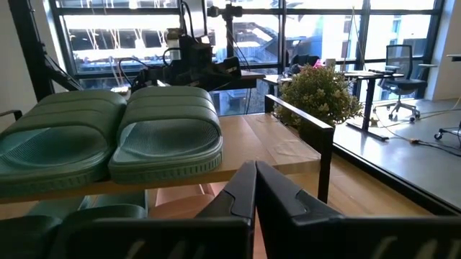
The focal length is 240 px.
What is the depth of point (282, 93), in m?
0.53
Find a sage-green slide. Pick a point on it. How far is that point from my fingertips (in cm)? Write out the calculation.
Where the fingertips would meet: at (256, 170), depth: about 10.9 cm
Sage-green slide: at (166, 134), depth: about 26.6 cm
Forward = object depth - fingertip depth = 26.6 - 10.9 = 15.7 cm
Right of the fingertips: about -8.7 cm
Down from the fingertips: about -1.4 cm
Distance = sqrt(forward^2 + right^2 + down^2) = sqrt(15.7^2 + (-8.7)^2 + (-1.4)^2) = 18.0 cm
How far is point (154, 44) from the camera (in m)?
3.13
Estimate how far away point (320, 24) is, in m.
3.62
